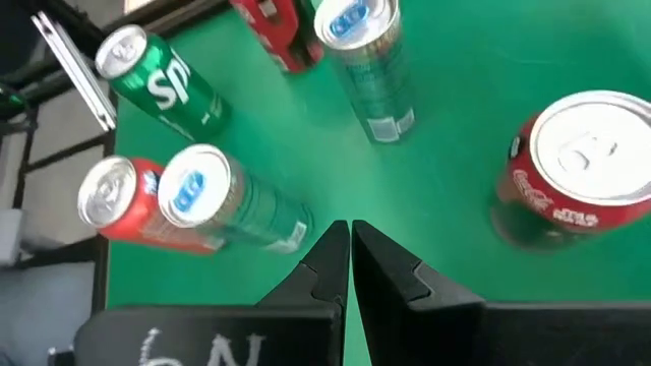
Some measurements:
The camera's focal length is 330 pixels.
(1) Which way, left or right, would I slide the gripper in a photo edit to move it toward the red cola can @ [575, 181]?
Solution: right
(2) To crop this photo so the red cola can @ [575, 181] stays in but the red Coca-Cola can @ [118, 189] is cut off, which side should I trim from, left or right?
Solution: left
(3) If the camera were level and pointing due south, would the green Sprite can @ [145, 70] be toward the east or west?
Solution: east
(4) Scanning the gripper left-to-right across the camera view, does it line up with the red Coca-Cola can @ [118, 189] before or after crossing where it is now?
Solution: before
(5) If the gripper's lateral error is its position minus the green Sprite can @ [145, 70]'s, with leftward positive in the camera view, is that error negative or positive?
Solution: negative
